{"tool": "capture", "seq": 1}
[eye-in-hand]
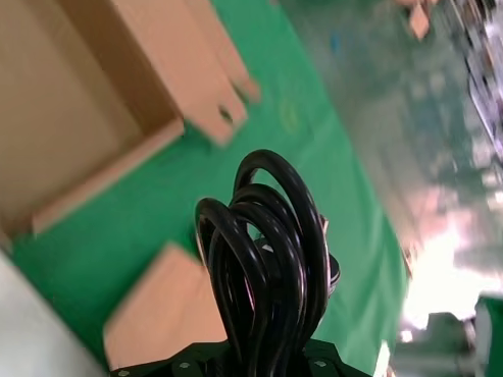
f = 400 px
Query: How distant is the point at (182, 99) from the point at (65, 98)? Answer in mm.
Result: 105 millimetres
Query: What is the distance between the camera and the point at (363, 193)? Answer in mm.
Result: 746 millimetres
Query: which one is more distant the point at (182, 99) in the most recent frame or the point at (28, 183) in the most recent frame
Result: the point at (182, 99) in the most recent frame
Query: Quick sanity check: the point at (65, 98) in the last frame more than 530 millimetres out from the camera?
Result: no
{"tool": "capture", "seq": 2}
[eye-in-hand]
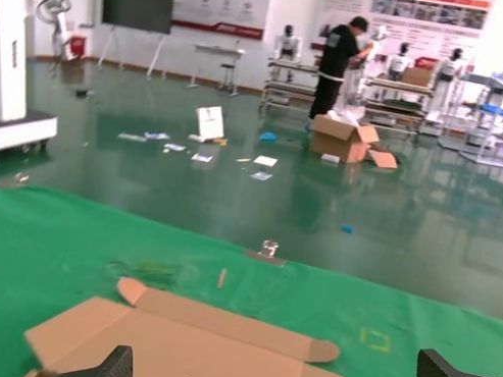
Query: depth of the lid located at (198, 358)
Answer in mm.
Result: 431 millimetres
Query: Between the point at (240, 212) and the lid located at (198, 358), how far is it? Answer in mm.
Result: 2354 millimetres
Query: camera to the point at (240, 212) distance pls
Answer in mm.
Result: 2785 millimetres
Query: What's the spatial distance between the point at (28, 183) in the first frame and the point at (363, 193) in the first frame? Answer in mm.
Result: 582 millimetres
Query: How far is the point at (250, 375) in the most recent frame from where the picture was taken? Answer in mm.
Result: 423 millimetres
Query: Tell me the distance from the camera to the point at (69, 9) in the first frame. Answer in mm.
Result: 365 millimetres
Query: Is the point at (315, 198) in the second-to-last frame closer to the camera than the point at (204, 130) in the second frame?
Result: yes
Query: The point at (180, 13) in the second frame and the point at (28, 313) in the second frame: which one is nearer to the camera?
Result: the point at (28, 313) in the second frame
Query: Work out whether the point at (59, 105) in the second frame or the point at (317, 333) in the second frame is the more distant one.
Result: the point at (59, 105) in the second frame
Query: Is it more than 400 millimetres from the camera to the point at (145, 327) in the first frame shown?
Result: no
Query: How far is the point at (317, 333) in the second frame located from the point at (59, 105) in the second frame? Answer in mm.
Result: 4716 millimetres
